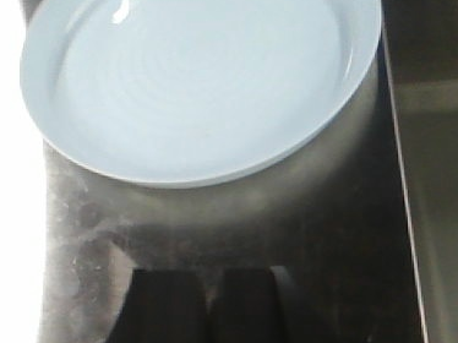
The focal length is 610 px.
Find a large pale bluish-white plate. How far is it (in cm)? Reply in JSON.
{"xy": [201, 45], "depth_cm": 32.1}
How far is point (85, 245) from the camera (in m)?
0.27
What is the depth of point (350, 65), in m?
0.28
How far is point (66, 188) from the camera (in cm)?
28.8
